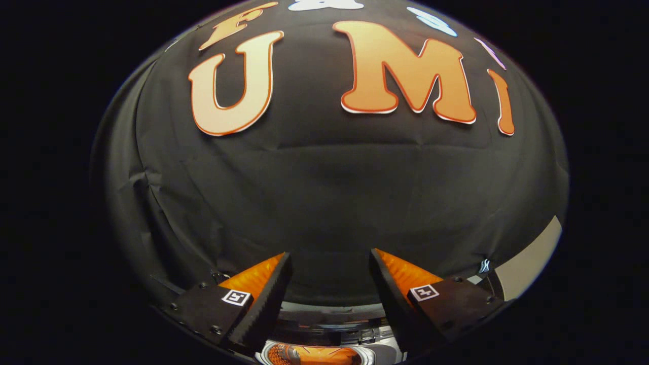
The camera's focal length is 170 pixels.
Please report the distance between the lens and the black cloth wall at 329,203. 17.3 inches
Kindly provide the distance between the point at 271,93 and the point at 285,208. 13.8 inches
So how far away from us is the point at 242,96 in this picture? 11.9 inches
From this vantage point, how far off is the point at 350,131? 13.5 inches
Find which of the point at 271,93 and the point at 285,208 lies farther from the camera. the point at 285,208
